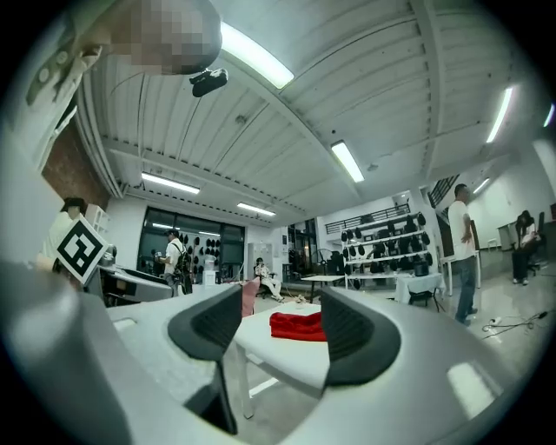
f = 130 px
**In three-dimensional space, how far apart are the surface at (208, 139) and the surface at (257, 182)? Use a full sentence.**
Going straight from the surface at (208, 139) to the surface at (257, 182) covers 1.46 m.

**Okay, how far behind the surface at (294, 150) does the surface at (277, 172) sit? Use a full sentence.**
Relative to the camera, the surface at (277, 172) is deeper than the surface at (294, 150) by 0.57 m.

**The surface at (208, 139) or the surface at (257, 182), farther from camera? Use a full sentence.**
Comparing the surface at (257, 182) and the surface at (208, 139), the more distant object is the surface at (257, 182).

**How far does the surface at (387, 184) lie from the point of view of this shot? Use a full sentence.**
The range from the camera to the surface at (387, 184) is 2.91 m.

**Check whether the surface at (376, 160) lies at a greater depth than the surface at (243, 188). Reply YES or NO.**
NO

